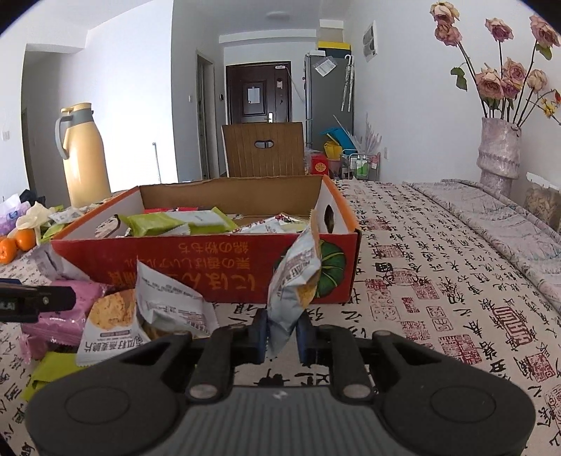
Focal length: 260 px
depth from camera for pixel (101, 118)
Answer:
Pixel (101, 118) sits about 226.0 centimeters away.
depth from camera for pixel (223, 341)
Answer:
Pixel (223, 341) sits about 8.2 centimeters away.
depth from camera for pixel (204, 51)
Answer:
Pixel (204, 51) sits about 287.2 centimeters away.
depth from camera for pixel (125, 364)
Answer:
Pixel (125, 364) sits about 5.9 centimeters away.
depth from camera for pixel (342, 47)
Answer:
Pixel (342, 47) sits about 233.5 centimeters away.
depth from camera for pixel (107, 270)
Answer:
Pixel (107, 270) sits about 21.8 centimeters away.
